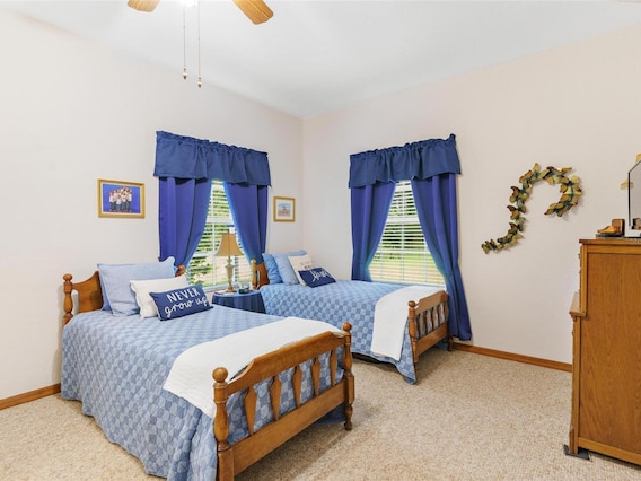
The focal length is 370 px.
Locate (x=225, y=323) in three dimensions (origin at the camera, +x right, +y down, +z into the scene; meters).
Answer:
(-0.66, 0.57, 2.49)

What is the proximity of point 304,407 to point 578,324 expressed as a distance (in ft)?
5.16

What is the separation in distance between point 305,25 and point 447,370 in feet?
10.3

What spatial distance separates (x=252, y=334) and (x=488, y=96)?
128 inches

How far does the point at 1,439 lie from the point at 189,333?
1.32 metres

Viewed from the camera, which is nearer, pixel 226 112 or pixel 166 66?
pixel 166 66

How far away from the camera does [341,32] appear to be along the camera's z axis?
9.72 ft

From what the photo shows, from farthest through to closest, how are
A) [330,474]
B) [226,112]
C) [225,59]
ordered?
[226,112] → [225,59] → [330,474]

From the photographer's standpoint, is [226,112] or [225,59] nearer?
[225,59]

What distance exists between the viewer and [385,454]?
2079mm

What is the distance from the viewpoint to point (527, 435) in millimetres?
2286

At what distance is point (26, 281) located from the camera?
2677 millimetres

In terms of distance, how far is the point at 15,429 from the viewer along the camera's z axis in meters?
2.30

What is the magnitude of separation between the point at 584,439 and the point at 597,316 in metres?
0.69

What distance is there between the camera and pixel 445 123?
13.0ft

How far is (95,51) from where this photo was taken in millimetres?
3015

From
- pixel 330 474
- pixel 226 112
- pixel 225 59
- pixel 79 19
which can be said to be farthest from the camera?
pixel 226 112

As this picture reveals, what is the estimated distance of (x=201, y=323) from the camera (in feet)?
8.18

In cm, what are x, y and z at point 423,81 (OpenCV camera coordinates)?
(111, -171, 400)

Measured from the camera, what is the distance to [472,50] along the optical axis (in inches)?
131

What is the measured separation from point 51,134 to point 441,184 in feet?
11.7

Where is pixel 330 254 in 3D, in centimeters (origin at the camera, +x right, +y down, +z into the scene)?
(12, 19, 491)

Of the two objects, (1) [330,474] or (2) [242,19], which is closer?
(1) [330,474]
